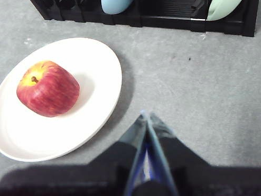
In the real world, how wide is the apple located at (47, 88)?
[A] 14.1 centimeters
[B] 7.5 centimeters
B
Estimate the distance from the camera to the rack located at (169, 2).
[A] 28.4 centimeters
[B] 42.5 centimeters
B
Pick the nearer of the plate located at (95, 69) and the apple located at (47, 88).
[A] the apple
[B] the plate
A
